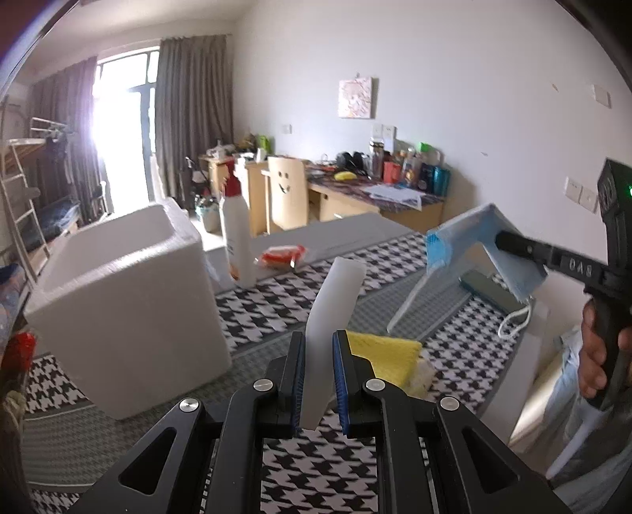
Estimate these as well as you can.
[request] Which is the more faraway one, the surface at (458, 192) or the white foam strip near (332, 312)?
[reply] The surface at (458, 192)
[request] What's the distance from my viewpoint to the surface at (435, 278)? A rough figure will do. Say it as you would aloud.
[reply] Seventeen inches
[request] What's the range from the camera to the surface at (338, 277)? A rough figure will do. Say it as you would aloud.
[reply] Five inches
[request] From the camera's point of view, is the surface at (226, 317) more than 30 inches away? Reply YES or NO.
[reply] NO
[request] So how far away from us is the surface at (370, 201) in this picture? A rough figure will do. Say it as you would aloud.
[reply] Thirty-two inches
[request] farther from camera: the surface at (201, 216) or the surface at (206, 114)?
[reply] The surface at (206, 114)
